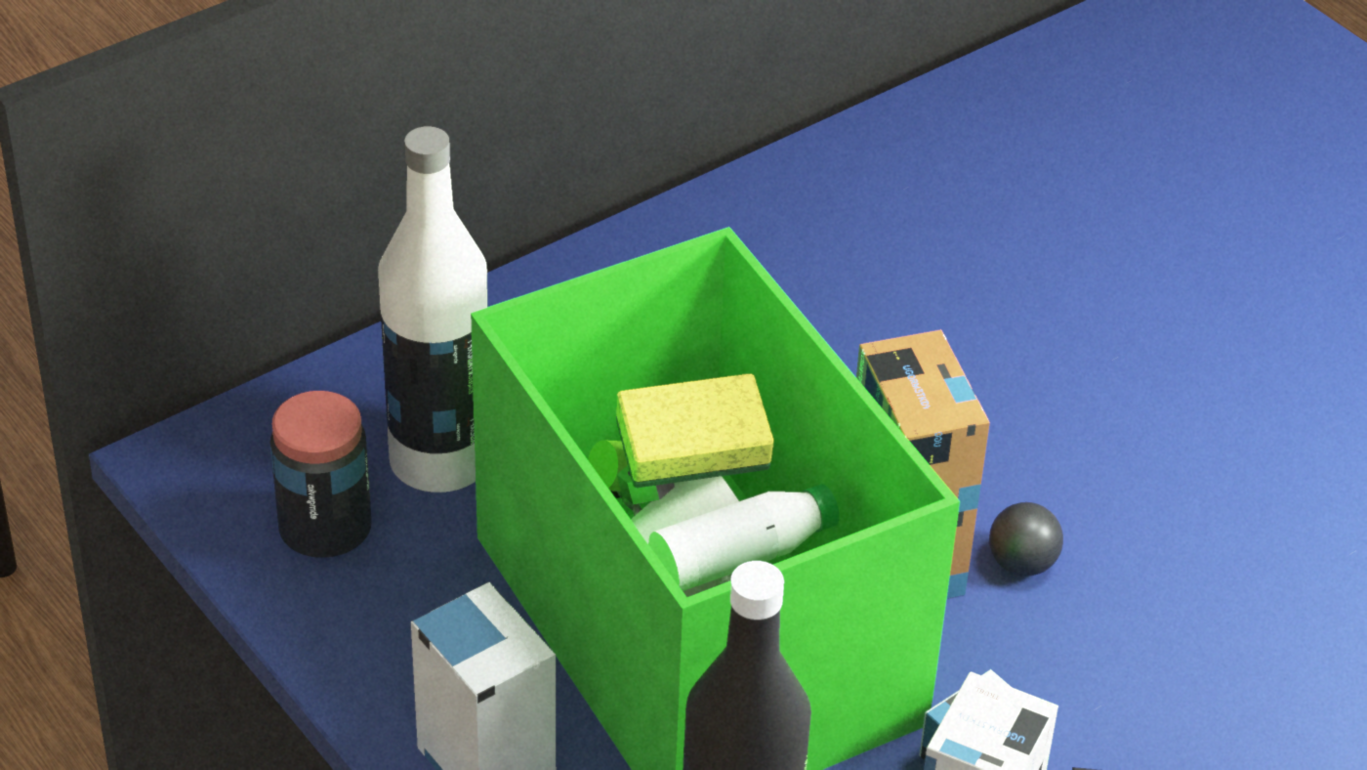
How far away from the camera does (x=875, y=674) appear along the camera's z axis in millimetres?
1892

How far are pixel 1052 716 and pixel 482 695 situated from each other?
36.1 centimetres

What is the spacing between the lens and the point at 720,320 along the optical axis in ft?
6.725

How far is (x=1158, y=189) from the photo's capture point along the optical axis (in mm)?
2394

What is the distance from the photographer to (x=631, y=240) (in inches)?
91.57

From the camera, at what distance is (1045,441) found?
2.171m

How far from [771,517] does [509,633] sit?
19.3 cm

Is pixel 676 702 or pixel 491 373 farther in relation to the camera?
pixel 491 373

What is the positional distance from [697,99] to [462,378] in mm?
435

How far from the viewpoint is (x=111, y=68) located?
1.963 m

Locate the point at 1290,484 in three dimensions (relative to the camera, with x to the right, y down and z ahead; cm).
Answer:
(45.5, 7.4, 214.5)

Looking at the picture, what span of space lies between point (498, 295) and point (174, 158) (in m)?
0.326

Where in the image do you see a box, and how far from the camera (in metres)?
(483, 687), 1.809 metres

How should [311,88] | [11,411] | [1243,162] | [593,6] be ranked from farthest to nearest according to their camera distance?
[11,411] → [1243,162] → [593,6] → [311,88]

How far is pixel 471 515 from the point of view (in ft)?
6.879

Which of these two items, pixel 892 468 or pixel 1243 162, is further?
pixel 1243 162

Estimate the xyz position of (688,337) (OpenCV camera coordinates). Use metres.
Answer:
(0.004, -0.034, 2.045)

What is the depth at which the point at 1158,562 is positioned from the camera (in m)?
2.083
